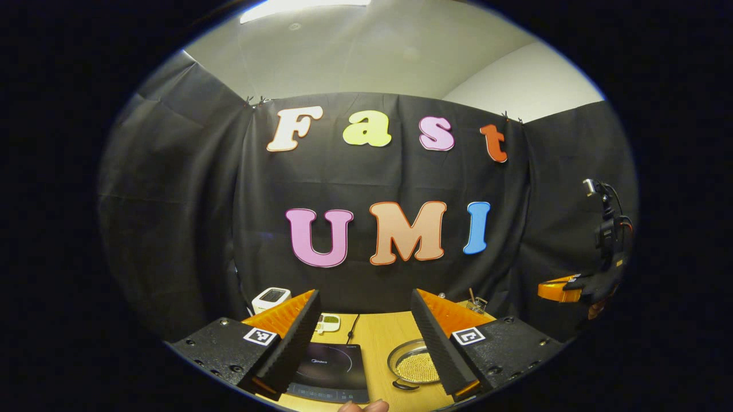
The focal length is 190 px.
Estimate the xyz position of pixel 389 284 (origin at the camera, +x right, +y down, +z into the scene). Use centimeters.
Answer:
(10.2, 40.1, 78.5)

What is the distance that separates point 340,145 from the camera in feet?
2.54

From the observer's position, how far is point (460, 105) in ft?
2.57

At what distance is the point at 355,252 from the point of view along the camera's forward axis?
2.559 ft

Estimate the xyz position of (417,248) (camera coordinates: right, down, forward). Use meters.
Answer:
(0.224, 0.198, 0.781)

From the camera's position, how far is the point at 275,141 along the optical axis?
0.78 m

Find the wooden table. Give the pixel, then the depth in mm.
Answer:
[381, 343], 532 mm

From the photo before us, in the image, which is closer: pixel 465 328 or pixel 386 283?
pixel 465 328

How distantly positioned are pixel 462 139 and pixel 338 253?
878 millimetres

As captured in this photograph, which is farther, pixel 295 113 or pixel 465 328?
pixel 295 113

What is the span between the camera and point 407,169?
2.559 feet

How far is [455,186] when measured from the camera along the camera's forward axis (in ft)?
2.56

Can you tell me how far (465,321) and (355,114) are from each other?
3.065 feet

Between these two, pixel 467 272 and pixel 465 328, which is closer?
pixel 465 328

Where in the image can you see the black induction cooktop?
(331, 367)

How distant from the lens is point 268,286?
0.78m

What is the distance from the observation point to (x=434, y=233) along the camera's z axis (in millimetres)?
773

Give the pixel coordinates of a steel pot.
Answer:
(413, 362)

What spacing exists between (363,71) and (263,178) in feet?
5.55

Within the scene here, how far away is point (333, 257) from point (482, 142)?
3.315 ft
